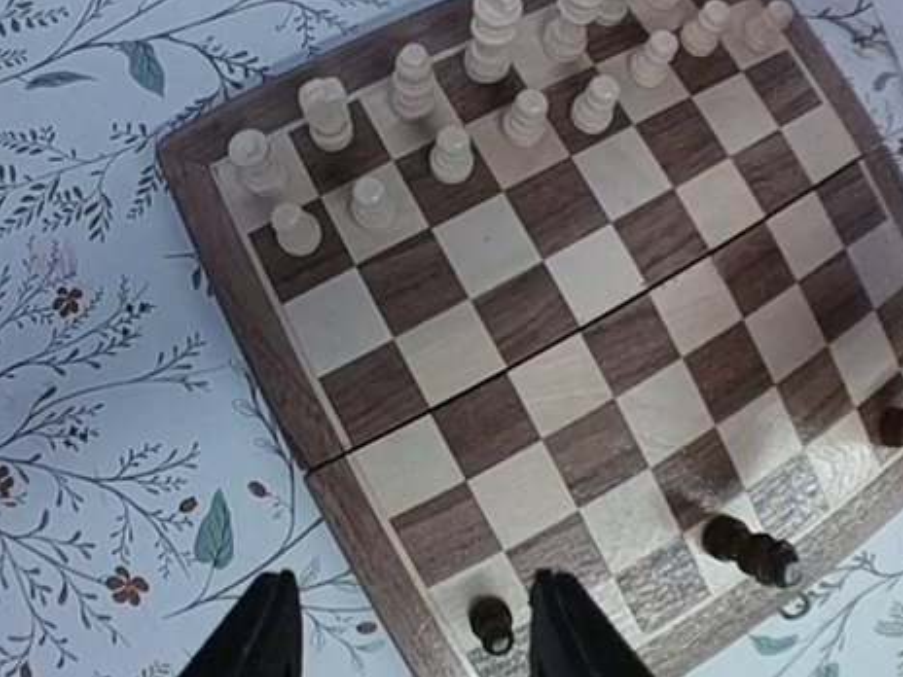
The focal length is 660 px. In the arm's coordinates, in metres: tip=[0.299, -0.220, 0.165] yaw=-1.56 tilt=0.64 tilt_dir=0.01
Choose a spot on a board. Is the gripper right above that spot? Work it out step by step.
Board: at (658, 323)
Where the gripper would land: (415, 488)
Offset right in the picture ≈ 0.090 m
Offset up in the picture ≈ 0.058 m
Picture right, in the arm's axes = (cos(yaw), sin(yaw)) = (cos(-1.56), sin(-1.56)) = (0.011, -1.000)
Picture up, in the arm's axes = (-sin(yaw), cos(yaw)) = (1.000, 0.011)
Move = offset right × picture right + offset up × picture up = 0.090 × (0.011, -1.000) + 0.058 × (1.000, 0.011) = (0.059, -0.089) m
Target = tip + move = (0.299, -0.220) + (0.059, -0.089) = (0.358, -0.309) m
Length of the move = √(0.059² + (-0.089)²) = 0.107 m
Lined up (within 0.02 m)? 0.107 ≥ 0.02, so no
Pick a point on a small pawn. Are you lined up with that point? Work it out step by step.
Small pawn: at (765, 557)
Where the gripper would land: (415, 488)
Offset right in the picture ≈ 0.112 m
Offset up in the picture ≈ -0.023 m
Picture right, in the arm's axes = (cos(yaw), sin(yaw)) = (cos(-1.56), sin(-1.56)) = (0.011, -1.000)
Picture up, in the arm's axes = (-sin(yaw), cos(yaw)) = (1.000, 0.011)
Move = offset right × picture right + offset up × picture up = 0.112 × (0.011, -1.000) + (-0.023) × (1.000, 0.011) = (-0.022, -0.112) m
Target = tip + move = (0.299, -0.220) + (-0.022, -0.112) = (0.277, -0.332) m
Length of the move = √((-0.022)² + (-0.112)²) = 0.114 m
Lined up (within 0.02 m)? 0.114 ≥ 0.02, so no
